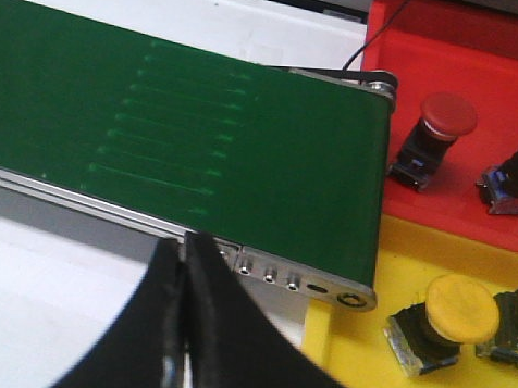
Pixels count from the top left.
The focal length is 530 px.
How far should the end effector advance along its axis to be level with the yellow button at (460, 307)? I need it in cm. 14.7 cm.
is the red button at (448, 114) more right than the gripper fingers Yes.
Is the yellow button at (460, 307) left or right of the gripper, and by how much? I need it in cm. 15.0 cm to the right.
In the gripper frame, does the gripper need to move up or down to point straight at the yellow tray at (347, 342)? Down.
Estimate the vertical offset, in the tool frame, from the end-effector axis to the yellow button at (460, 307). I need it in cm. 12.3 cm down.
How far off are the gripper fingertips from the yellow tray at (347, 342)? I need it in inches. 11.1 in.
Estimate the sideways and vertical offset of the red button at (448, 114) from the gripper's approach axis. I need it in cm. 18.1 cm to the right and 4.9 cm down.
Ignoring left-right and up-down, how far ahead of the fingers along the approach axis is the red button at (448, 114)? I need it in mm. 258 mm.
